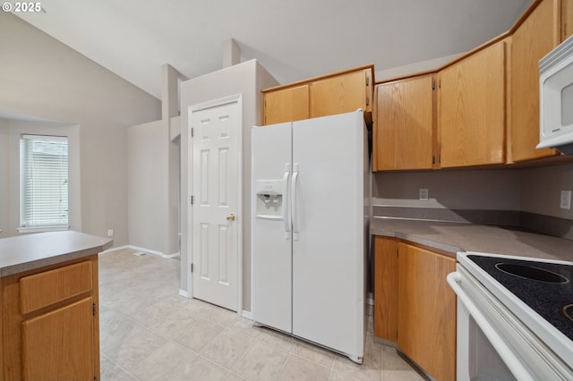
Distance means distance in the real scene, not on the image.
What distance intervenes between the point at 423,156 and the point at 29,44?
555cm

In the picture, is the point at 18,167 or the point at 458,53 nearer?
the point at 458,53

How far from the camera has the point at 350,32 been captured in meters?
2.05

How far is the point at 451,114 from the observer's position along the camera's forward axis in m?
1.62

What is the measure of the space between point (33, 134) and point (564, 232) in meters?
6.41

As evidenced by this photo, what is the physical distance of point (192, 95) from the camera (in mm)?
2365

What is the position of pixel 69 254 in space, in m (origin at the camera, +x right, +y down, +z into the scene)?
(-1.08, 0.32, 1.03)

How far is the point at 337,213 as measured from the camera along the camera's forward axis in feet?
4.96

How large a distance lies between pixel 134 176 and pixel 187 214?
2.69 m

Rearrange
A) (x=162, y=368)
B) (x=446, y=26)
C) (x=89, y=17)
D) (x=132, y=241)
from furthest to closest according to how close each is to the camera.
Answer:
(x=132, y=241) → (x=89, y=17) → (x=446, y=26) → (x=162, y=368)

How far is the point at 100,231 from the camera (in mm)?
3885

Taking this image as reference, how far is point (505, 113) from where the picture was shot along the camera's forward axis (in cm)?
135

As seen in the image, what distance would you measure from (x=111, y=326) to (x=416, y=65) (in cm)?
395

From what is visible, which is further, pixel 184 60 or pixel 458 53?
pixel 184 60

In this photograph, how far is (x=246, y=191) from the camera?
206 cm

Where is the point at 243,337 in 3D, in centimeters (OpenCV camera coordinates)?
(-37, 127, 177)

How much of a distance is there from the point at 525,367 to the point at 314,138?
1420 millimetres

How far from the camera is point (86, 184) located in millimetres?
3695

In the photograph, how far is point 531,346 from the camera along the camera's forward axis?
55 cm

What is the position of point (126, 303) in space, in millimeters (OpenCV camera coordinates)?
(-1763, 1250, 2277)

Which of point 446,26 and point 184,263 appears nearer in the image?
point 446,26

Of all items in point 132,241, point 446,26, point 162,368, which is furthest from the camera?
point 132,241

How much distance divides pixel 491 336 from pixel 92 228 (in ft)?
17.2
